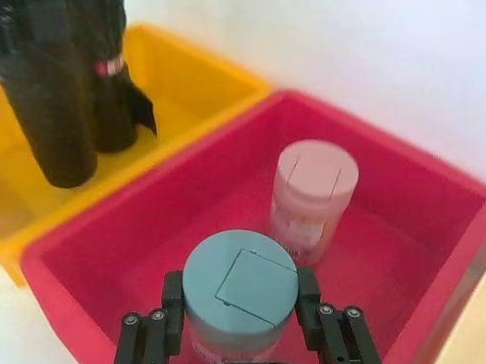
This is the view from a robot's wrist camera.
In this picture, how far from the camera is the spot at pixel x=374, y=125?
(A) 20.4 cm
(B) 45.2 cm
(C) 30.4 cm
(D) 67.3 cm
(C) 30.4 cm
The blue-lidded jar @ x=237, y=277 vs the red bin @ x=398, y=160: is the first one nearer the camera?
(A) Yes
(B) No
(A) Yes
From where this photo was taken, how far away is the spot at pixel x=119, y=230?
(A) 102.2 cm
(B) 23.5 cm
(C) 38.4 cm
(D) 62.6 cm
(B) 23.5 cm
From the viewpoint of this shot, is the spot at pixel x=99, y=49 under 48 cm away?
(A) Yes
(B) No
(A) Yes
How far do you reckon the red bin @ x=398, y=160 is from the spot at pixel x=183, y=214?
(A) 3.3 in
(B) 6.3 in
(B) 6.3 in
